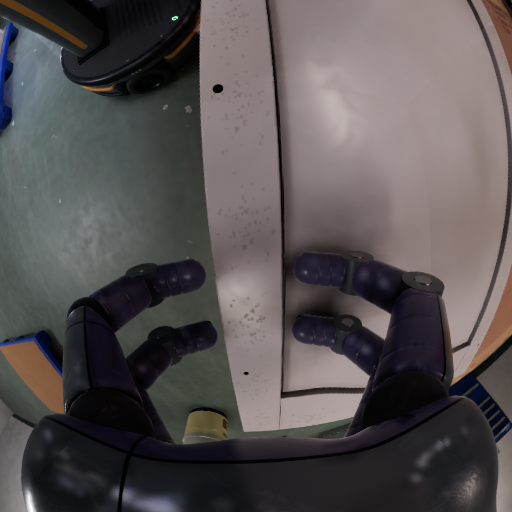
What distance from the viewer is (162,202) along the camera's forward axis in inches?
33.29

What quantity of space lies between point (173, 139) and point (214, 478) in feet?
3.11

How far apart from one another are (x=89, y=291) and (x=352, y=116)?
4.361 ft

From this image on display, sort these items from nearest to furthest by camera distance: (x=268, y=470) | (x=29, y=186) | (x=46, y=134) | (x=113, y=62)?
(x=268, y=470)
(x=113, y=62)
(x=46, y=134)
(x=29, y=186)

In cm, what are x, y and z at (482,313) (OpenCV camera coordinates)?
(27.1, 6.9, 16.1)

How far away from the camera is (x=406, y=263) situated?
0.14 meters

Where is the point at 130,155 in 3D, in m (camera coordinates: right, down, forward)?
(-0.528, -0.423, 0.769)

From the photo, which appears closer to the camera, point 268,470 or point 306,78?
point 268,470

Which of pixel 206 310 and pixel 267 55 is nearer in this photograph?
pixel 267 55

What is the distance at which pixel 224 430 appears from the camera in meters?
1.18

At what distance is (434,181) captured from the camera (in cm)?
11.7

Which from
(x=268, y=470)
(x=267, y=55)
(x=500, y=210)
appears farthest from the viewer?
(x=500, y=210)

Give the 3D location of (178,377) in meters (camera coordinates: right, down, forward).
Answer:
(-0.481, 0.754, 1.185)

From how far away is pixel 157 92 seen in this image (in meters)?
0.68

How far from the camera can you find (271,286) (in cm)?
13.2

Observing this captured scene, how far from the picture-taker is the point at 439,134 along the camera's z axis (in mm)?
105

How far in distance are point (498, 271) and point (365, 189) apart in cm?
21.1

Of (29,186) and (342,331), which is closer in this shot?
(342,331)

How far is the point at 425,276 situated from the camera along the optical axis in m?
0.08

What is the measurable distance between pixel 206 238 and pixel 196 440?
124.3 centimetres

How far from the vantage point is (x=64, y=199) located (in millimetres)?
803

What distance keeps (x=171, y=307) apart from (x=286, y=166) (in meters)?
1.04

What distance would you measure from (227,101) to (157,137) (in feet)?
2.82
